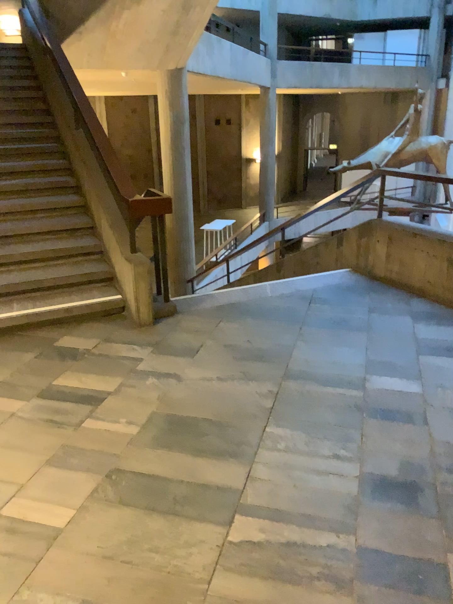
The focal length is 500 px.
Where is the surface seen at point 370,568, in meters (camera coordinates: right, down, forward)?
(0.49, 0.92, 1.68)

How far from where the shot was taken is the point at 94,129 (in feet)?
14.3

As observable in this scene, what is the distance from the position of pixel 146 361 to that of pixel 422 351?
174 cm

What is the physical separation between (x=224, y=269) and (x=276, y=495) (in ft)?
10.1

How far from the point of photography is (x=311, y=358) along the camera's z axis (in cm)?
312

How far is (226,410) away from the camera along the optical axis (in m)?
2.62

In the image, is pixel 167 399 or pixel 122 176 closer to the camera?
pixel 167 399

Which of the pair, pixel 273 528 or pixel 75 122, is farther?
pixel 75 122

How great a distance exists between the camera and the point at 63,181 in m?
4.85

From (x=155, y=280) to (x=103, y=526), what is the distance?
221cm

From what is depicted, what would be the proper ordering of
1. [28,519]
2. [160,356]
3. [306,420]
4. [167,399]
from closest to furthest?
[28,519], [306,420], [167,399], [160,356]

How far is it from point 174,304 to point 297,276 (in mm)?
1313

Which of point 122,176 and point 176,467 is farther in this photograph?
point 122,176

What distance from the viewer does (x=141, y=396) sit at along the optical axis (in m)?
2.77

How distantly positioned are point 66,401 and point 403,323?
7.64 feet

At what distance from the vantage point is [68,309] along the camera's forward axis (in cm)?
378

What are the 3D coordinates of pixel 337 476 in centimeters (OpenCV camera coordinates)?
(47, 76, 210)

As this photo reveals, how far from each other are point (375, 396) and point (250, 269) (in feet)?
8.22

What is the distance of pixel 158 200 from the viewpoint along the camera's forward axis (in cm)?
353

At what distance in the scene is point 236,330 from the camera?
141 inches

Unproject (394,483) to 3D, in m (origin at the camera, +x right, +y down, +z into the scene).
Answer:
(0.69, 0.77, 2.05)

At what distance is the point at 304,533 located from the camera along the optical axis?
1822 mm

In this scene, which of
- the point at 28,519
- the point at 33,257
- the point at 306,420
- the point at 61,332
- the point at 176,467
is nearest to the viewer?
the point at 28,519
